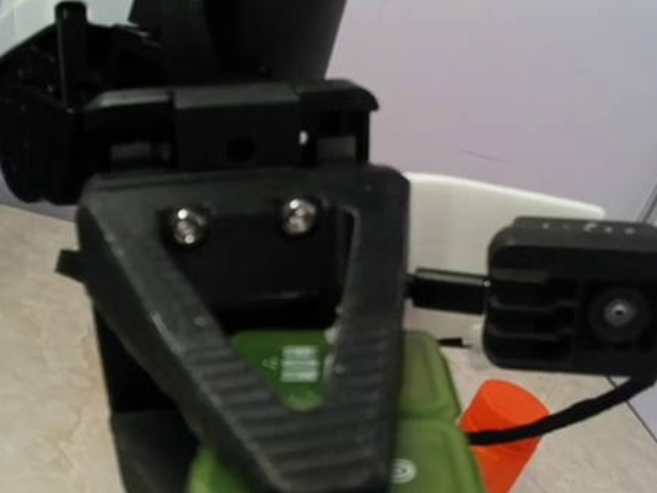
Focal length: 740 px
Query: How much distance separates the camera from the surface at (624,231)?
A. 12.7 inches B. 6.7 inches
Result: B
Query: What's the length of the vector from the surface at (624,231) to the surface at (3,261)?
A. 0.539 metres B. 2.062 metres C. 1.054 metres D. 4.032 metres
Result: A
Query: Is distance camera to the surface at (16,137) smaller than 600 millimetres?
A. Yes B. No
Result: A
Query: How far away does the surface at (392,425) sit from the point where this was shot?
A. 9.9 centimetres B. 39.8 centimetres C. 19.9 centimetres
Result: A
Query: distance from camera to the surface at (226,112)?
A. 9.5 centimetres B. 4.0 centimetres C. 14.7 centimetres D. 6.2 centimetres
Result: C
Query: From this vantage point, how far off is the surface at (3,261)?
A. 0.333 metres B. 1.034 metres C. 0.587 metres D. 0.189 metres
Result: C
